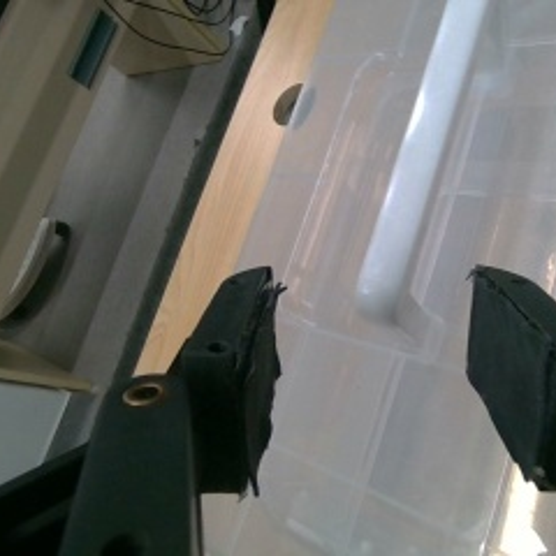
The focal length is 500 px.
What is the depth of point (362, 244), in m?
0.415
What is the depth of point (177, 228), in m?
1.531
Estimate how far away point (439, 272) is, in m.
0.369
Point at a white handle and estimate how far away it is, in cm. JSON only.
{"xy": [422, 151], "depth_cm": 14.4}
